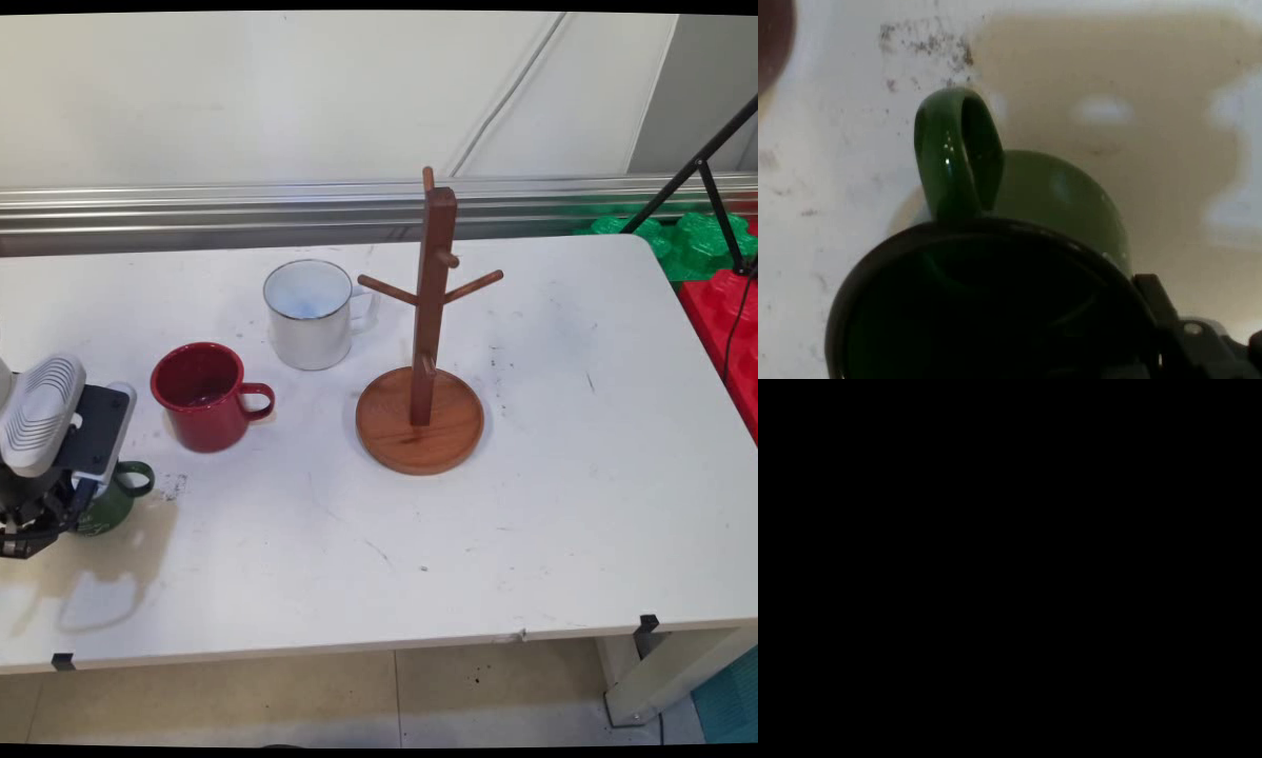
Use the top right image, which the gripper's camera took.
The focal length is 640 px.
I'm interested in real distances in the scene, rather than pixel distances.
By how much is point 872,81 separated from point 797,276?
92 millimetres

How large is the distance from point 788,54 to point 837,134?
3.4 centimetres

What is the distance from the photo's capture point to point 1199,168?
0.232 metres

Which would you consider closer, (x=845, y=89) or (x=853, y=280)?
(x=853, y=280)

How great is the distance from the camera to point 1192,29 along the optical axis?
217mm

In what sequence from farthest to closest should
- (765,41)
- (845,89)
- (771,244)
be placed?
(771,244)
(845,89)
(765,41)

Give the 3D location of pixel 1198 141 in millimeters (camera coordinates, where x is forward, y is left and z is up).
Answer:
(229, -67, 17)

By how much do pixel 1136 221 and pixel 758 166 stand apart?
15.0cm

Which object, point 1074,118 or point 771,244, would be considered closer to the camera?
point 1074,118

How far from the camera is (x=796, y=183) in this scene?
0.256 m

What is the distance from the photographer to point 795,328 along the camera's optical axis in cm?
28.0

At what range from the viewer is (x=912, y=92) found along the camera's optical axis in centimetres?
23.7

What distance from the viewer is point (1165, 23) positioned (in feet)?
0.713

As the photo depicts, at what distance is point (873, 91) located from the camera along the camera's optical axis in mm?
239

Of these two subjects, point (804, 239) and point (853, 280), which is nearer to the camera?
point (853, 280)

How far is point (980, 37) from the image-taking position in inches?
8.93

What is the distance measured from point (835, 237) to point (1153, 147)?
0.432 feet

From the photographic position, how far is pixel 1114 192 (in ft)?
0.785

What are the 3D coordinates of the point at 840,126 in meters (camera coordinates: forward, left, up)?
(0.245, 0.065, 0.024)

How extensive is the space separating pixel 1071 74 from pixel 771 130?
0.118 meters

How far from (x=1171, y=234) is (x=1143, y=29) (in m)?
0.077

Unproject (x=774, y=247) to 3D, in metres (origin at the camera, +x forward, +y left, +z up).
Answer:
(0.268, 0.098, -0.024)

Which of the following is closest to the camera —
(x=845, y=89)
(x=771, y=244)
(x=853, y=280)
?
(x=853, y=280)
